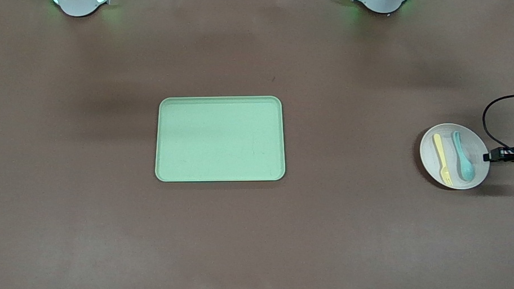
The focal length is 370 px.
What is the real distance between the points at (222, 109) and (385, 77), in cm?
53.7
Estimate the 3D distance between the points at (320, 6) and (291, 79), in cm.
30.8
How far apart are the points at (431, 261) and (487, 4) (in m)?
0.916
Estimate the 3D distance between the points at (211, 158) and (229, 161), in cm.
5.7
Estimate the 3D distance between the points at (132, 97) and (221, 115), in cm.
29.4
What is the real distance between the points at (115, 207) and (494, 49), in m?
1.309
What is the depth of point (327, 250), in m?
1.015
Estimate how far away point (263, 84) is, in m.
1.198
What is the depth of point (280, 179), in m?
1.081
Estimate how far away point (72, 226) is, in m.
1.050
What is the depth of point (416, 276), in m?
0.988
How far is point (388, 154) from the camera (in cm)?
110.8
